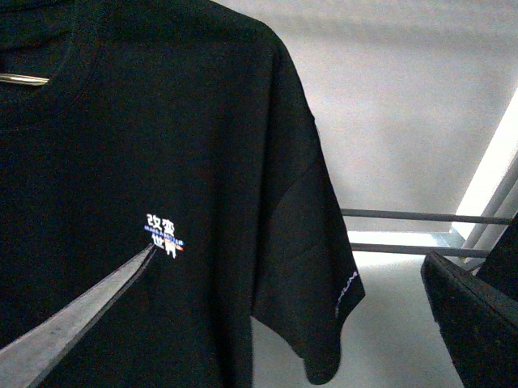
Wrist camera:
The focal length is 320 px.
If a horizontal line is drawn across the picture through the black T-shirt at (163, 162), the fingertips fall below it.
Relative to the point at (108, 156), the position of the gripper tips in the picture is lower.
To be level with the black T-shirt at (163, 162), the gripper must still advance 6.5 inches.
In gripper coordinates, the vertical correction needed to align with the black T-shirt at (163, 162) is 1.6 inches down.
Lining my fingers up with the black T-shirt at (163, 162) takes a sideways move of 3.5 inches left.
